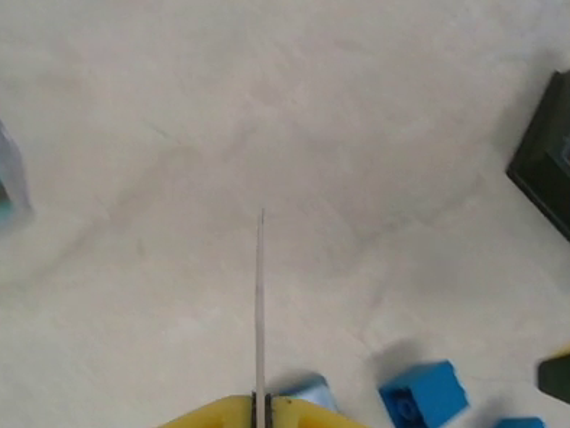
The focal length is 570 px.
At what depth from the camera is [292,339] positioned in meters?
0.348

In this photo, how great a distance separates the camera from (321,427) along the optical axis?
7.9cm

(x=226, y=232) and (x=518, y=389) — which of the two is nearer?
(x=226, y=232)

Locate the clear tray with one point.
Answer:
[0, 156]

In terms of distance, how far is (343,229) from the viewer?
1.303 ft

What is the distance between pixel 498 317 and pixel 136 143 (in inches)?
11.85

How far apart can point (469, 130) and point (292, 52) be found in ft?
0.589

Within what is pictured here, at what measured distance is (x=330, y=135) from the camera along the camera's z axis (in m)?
0.420

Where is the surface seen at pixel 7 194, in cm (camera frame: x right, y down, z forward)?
(-13.9, -1.0, 27.8)

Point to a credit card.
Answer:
[261,301]

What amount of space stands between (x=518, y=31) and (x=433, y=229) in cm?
29.1

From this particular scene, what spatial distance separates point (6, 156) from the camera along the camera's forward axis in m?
0.268

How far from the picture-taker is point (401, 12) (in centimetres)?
51.3

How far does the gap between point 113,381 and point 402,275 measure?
0.706 feet

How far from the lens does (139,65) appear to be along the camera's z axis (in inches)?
14.09

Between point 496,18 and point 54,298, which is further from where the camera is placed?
point 496,18

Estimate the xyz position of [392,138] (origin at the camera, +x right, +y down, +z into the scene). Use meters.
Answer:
(0.084, -0.060, 0.452)

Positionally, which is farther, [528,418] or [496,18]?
[496,18]

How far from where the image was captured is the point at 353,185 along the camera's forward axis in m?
0.415
